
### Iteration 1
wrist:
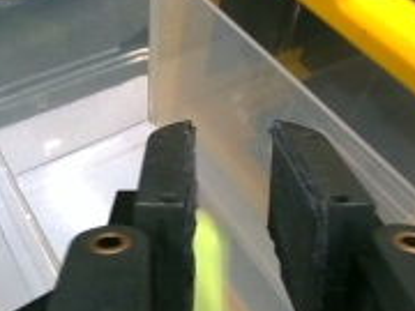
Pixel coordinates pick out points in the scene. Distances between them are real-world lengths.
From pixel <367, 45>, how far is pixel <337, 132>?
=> 1.1 inches
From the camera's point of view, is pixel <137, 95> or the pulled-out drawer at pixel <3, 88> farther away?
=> pixel <137, 95>

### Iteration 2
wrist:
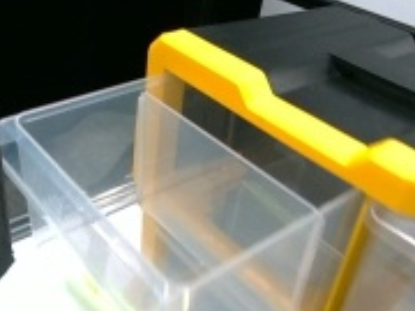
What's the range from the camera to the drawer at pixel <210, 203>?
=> 9.5 inches
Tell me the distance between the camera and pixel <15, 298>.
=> 19.2 inches
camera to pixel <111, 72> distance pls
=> 66.5 inches
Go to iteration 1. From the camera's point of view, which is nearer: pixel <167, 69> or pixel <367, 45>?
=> pixel <367, 45>
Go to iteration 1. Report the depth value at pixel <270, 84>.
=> 5.2 inches
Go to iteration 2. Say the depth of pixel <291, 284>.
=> 7.9 inches
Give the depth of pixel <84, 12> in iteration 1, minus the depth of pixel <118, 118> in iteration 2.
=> -4.1 inches
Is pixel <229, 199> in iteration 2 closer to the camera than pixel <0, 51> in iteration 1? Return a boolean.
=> false
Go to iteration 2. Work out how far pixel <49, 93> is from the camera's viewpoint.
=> 62.1 inches
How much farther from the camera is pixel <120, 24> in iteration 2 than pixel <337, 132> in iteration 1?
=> 58.6 inches
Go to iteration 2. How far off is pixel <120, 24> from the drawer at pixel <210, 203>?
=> 57.0 inches
